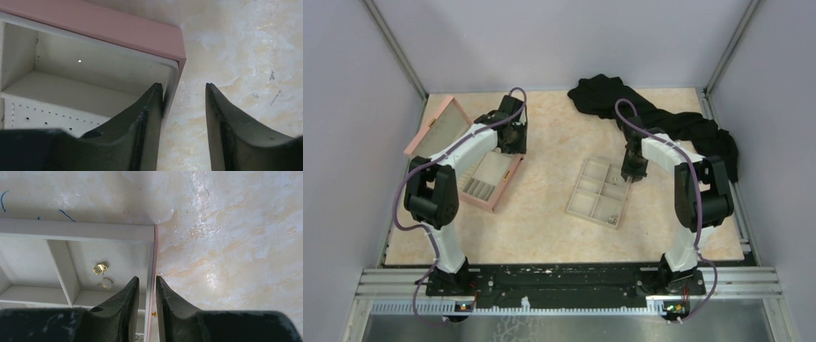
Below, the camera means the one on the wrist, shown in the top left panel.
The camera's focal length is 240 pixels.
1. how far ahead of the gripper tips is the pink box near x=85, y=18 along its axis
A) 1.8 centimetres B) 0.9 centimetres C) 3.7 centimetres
C) 3.7 centimetres
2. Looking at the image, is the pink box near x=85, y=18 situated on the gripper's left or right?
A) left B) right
A) left
